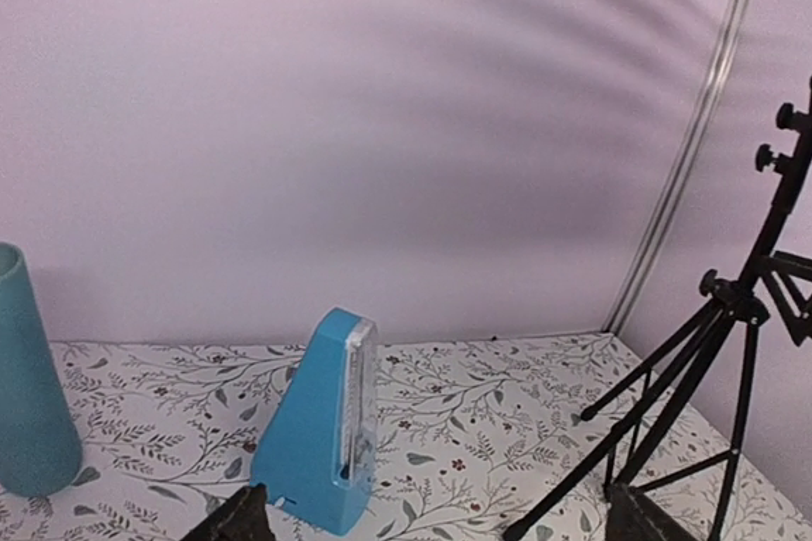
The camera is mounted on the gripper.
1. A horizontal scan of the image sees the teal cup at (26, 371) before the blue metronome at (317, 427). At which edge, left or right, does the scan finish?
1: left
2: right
2
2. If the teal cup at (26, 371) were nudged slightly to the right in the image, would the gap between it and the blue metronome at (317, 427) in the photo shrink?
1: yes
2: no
1
